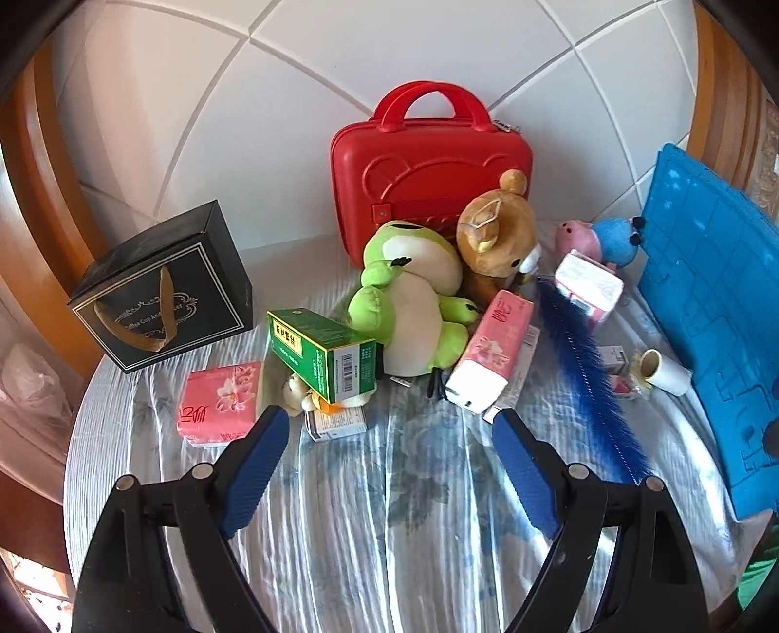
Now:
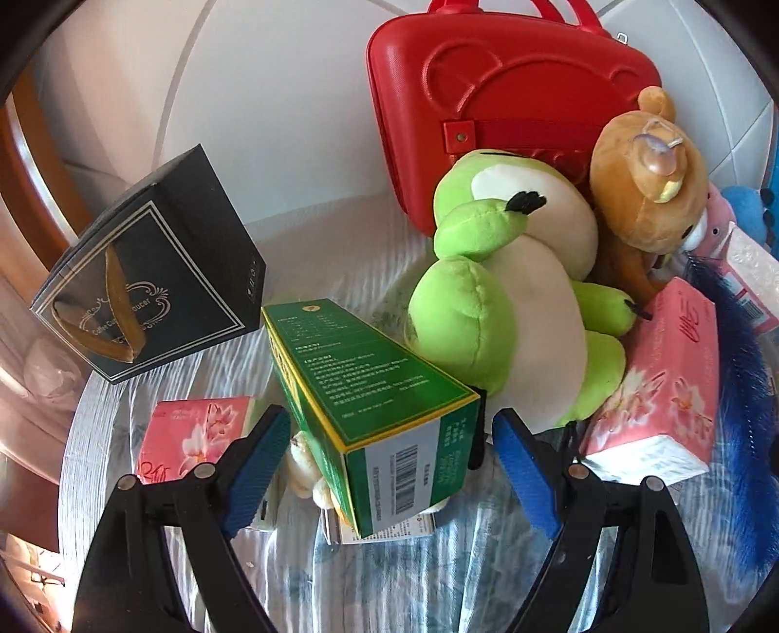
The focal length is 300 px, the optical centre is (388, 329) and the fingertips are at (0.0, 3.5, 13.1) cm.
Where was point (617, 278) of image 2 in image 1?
[474, 292]
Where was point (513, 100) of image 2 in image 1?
[416, 189]
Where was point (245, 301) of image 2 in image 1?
[244, 309]
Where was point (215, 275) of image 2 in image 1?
[229, 291]
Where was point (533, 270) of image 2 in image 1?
[409, 291]
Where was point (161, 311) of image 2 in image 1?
[189, 313]
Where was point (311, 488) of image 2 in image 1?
[299, 406]
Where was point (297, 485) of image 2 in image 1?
[289, 408]
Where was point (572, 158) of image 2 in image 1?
[454, 220]
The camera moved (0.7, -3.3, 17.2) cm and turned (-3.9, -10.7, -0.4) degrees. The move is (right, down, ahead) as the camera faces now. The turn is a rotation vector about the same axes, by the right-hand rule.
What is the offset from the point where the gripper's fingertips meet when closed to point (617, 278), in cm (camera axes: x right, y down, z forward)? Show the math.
Match in image 1: (474, 292)
Lens distortion: too large to triangulate
Estimated depth ≈ 18.2 cm
Right of the camera ≈ 17.9 cm
Down from the camera ≈ -4.0 cm
Offset = (right, down, depth) - fingertips = (17.9, -4.0, 18.2) - (0.0, 3.5, 13.1) = (17.9, -7.5, 5.1) cm
Between the fingers? no
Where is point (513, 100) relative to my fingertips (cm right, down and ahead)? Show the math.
Match in image 1: (416, 189)
Lens distortion: too large to triangulate
Estimated depth ≈ 16.3 cm
Right of the camera ≈ 9.5 cm
Down from the camera ≈ -17.4 cm
Offset = (right, down, depth) - fingertips = (9.5, -17.4, 16.3) - (0.0, 3.5, 13.1) = (9.5, -20.9, 3.2) cm
Between the fingers? no
